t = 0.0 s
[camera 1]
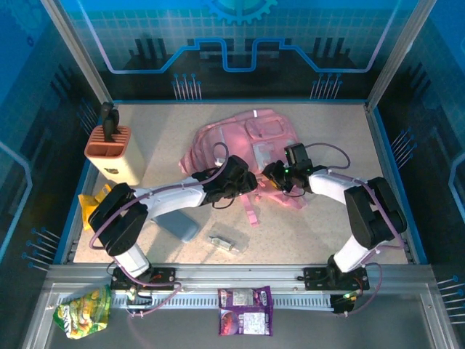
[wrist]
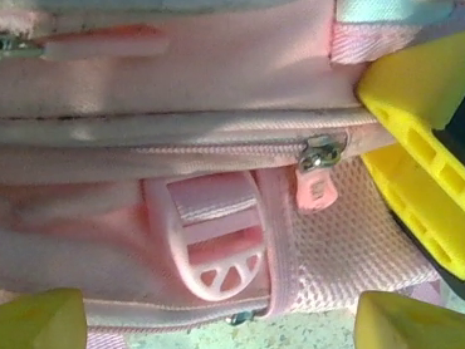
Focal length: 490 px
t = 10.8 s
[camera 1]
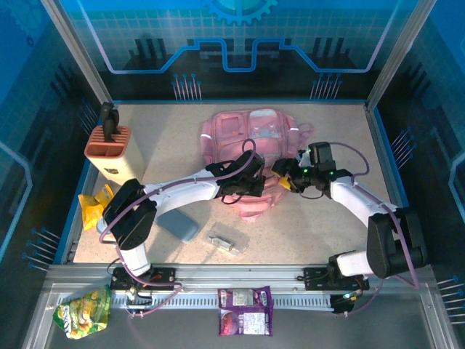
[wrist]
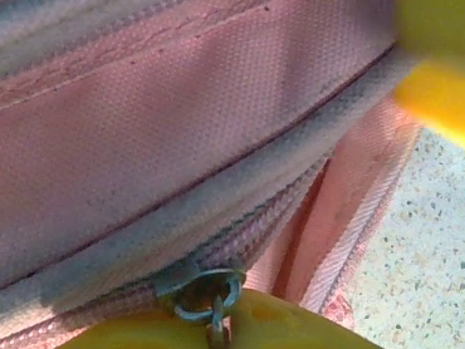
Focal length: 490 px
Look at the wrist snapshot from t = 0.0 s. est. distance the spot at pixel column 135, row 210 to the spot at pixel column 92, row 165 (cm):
1.6
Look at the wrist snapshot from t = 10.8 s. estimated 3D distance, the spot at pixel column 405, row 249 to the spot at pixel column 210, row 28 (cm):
18.2
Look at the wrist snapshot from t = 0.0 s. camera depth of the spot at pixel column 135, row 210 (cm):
11.4
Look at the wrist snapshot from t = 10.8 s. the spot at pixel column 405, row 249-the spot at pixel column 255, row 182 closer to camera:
spot at pixel column 255, row 182
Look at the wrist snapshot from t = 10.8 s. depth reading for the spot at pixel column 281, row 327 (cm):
7.6
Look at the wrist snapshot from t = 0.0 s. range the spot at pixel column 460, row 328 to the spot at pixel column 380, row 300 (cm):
1.3
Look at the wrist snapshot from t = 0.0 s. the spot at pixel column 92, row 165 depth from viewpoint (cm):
10.5
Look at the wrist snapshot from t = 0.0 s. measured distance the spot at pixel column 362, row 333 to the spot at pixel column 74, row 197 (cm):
6.6
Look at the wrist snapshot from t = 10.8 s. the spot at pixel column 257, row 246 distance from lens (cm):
8.6
